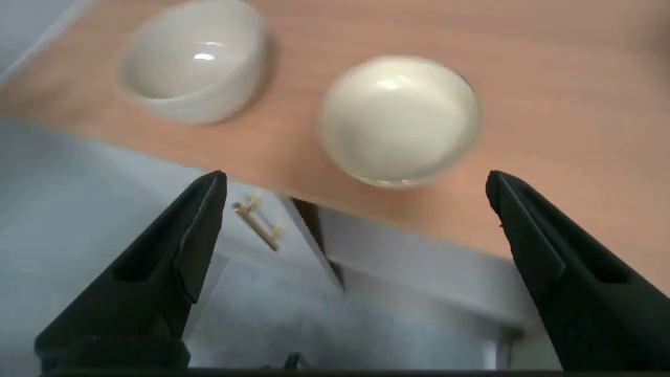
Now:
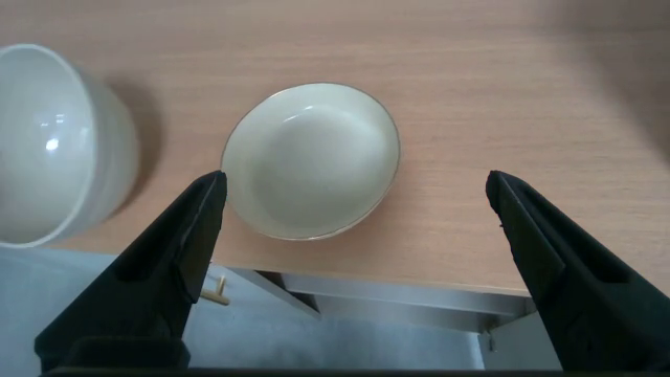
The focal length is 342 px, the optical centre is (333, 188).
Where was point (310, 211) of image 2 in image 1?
[387, 164]
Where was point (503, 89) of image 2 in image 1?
[585, 94]
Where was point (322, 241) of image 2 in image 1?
[393, 191]
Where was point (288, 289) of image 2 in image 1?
[326, 255]
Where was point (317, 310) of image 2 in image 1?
[344, 287]
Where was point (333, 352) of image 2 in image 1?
[349, 333]
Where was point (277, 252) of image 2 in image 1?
[352, 193]
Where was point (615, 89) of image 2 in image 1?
out of view
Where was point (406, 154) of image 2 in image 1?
[482, 134]
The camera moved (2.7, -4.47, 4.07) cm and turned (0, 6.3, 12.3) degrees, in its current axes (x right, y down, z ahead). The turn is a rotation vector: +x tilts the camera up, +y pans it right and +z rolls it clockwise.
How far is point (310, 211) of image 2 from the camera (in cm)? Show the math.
Match in image 1: (387, 164)
Lens distortion: small
Corrected for the turn = (387, 164) rotated by (0, -6.3, -12.3) degrees = (343, 157)
Shift in y = 157 − 211 = -54 px
Pixels from centre = 157 − 188 = -31 px
Depth = (focal length × move down − pixels from centre × move ahead) ÷ shift = (342 × (-4.47) − (-31) × 4.07) ÷ (-54) = (-1528.74 − (-126.17)) ÷ (-54) = -1402.57 ÷ (-54) = 26.0 cm
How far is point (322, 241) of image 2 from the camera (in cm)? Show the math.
Match in image 1: (393, 191)
Lens distortion: small
Corrected for the turn = (393, 191) rotated by (0, -6.3, -12.3) degrees = (354, 182)
Shift in y = 182 − 241 = -59 px
Pixels from centre = 182 − 188 = -6 px
Depth = (focal length × move down − pixels from centre × move ahead) ÷ shift = (342 × (-4.47) − (-6) × 4.07) ÷ (-59) = (-1528.74 − (-24.42)) ÷ (-59) = -1504.32 ÷ (-59) = 25.5 cm
